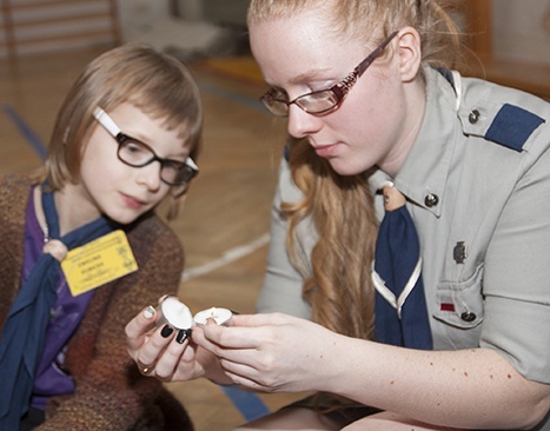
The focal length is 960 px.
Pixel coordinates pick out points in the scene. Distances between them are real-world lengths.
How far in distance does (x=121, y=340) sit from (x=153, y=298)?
90mm

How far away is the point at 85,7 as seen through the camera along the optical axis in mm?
9588

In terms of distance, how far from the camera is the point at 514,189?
1.25m

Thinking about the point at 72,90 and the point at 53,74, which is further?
the point at 53,74

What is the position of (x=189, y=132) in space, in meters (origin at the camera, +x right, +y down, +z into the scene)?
(-0.15, -0.15, 1.68)

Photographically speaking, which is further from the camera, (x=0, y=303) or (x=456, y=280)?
(x=0, y=303)

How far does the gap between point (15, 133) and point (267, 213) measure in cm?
233

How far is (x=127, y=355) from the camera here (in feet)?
5.20

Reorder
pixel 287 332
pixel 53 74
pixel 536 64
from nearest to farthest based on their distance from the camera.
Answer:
pixel 287 332
pixel 536 64
pixel 53 74

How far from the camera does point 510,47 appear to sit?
4831 millimetres

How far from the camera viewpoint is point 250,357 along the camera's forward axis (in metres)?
1.13

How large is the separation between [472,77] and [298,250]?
1.28ft

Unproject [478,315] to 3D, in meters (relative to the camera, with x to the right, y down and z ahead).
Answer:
(0.28, 0.14, 1.33)

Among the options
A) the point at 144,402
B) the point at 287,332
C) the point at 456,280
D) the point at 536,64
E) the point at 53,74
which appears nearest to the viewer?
the point at 287,332

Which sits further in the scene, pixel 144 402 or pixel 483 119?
pixel 144 402

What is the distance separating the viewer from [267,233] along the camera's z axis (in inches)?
127

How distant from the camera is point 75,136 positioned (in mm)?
1655

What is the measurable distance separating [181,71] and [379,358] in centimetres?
74

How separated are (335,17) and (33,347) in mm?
768

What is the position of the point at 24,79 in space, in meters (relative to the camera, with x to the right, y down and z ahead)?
(-1.98, -1.08, 7.58)

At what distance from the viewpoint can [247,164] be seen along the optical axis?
13.8 feet

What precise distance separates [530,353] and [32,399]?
0.95 metres

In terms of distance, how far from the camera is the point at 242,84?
6564 mm
